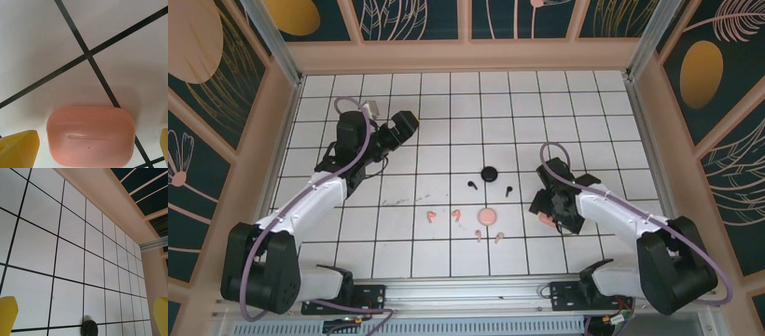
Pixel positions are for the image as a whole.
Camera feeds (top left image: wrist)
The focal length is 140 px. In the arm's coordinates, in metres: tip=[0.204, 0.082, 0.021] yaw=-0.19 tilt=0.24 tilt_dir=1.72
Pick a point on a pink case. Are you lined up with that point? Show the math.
Pink case: pixel (91, 134)
Where the gripper would land: (99, 136)
Gap right in the picture: about -0.005 m
Gap up in the picture: about 0.004 m
Picture right, in the arm's axes = (cos(yaw), sin(yaw)) = (cos(-0.19), sin(-0.19)) = (0.982, -0.189)
Picture up, in the arm's axes = (-sin(yaw), cos(yaw)) = (0.189, 0.982)
Move = gap right * picture right + gap up * picture up = -0.005 * (0.982, -0.189) + 0.004 * (0.189, 0.982) = (-0.004, 0.005) m
Target = tip + move = (0.204, 0.082) + (-0.004, 0.005) = (0.200, 0.087) m
Length of the move = sqrt((-0.004)^2 + 0.005^2) = 0.006 m
Lined up (within 0.02 m)? 0.006 < 0.02, so yes
